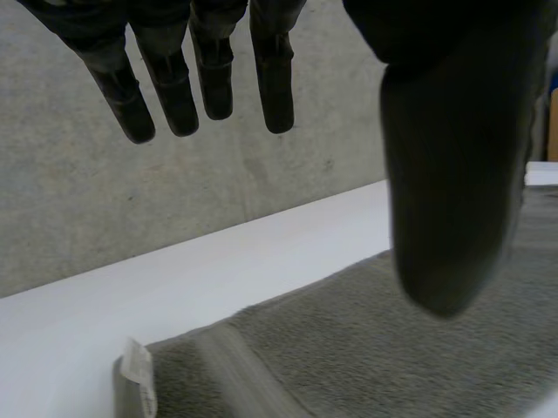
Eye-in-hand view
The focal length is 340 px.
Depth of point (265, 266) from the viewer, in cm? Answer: 48.3 centimetres
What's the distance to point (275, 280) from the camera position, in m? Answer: 0.434 metres
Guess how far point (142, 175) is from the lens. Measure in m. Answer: 0.580 metres
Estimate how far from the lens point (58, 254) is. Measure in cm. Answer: 53.6 centimetres
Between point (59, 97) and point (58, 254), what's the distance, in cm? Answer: 24.2 centimetres
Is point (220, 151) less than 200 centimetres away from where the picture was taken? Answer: yep
